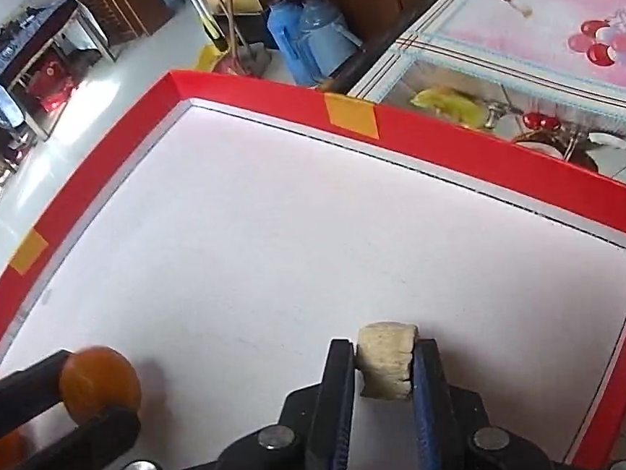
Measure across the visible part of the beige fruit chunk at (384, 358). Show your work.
Real size ≈ 2.3 cm
Edges: (379, 399), (389, 322)
Size in pixels = √((389 - 379)² + (399 - 322)²) = 78 px
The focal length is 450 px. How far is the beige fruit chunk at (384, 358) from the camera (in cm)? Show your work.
Depth = focal length × real size / size in pixels = 450 × 2.3 / 78 = 13.3 cm
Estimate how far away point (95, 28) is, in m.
2.769
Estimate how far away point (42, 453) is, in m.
0.091
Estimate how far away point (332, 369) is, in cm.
10.5
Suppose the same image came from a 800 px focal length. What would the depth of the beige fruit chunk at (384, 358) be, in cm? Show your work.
Depth = focal length × real size / size in pixels = 800 × 2.3 / 78 = 23.6 cm
